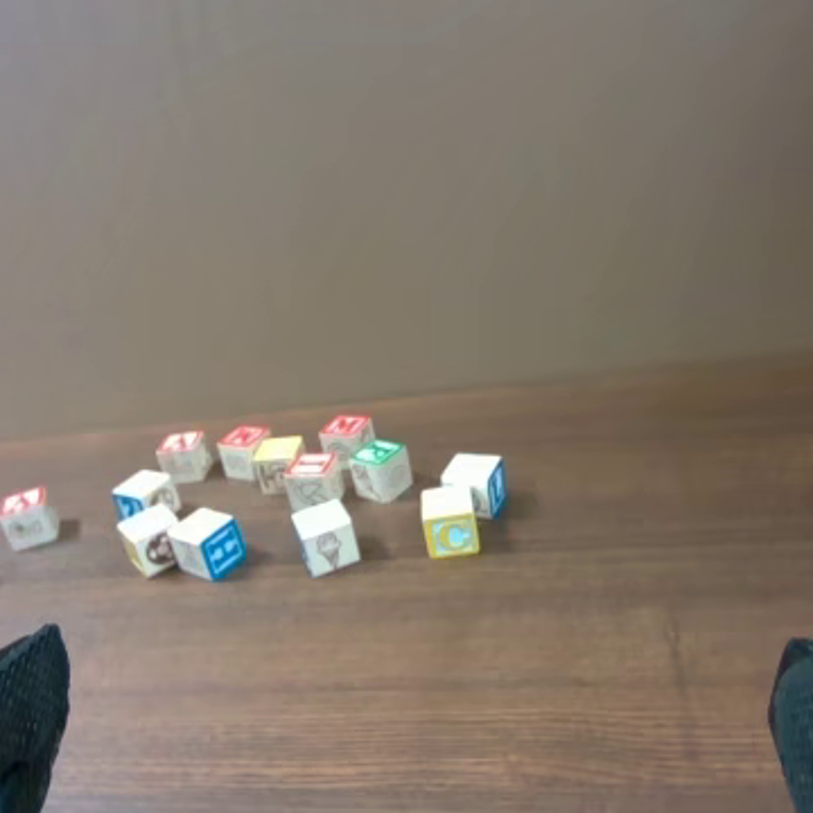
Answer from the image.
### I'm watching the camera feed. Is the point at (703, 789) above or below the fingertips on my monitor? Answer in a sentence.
The point at (703, 789) appears below the fingertips in the shot.

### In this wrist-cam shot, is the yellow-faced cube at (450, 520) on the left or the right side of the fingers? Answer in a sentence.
To reach the yellow-faced cube at (450, 520), the hand has to go right.

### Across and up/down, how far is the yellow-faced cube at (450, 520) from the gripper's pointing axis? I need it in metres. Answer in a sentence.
To center the yellow-faced cube at (450, 520) on the tool axis, the gripper moves 0.016 m to the right and 0.163 m down.

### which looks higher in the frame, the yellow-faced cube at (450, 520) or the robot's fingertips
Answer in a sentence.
The yellow-faced cube at (450, 520) is higher in the frame.

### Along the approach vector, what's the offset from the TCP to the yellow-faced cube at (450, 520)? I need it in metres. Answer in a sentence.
For the fingertips to be even with the yellow-faced cube at (450, 520), the arm must advance 0.283 m.

